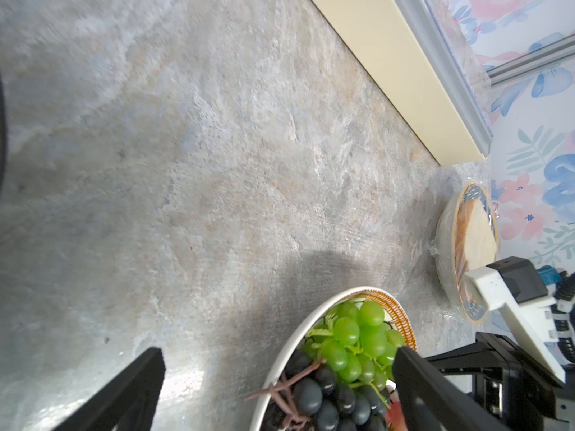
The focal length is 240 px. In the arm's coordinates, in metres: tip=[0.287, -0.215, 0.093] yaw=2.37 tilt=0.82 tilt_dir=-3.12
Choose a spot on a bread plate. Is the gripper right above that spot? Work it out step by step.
Bread plate: at (444, 242)
Going straight down, the gripper lands at: (209, 310)
Error right in the image ≈ 0.324 m
Error up in the image ≈ 0.037 m
Image right, in the arm's axes = (cos(yaw), sin(yaw)) = (cos(2.37), sin(2.37)) = (-0.717, 0.697)
Image up, in the arm's axes = (-sin(yaw), cos(yaw)) = (-0.697, -0.717)
Move = error right × image right + error up × image up = 0.324 × (-0.717, 0.697) + 0.037 × (-0.697, -0.717) = (-0.258, 0.199) m
Goal = tip + move = (0.287, -0.215) + (-0.258, 0.199) = (0.029, -0.016) m
Distance to move = √((-0.258)² + 0.199²) = 0.326 m
Lined up (within 0.02 m)? 0.326 ≥ 0.02, so no
